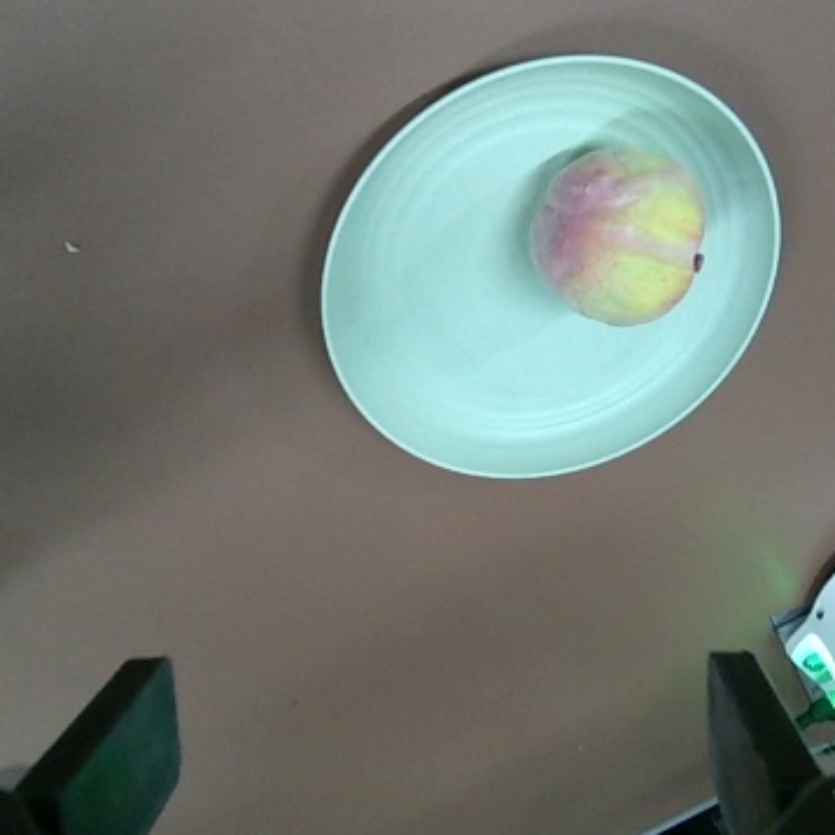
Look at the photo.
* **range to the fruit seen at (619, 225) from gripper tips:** 23.6 cm.
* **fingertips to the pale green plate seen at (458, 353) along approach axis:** 29.3 cm.
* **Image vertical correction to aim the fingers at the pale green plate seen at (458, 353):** Up.
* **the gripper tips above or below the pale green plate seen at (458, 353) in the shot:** Below.
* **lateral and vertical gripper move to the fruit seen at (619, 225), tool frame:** Right 6.0 cm, up 8.2 cm.
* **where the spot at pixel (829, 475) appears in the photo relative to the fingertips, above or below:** Above.
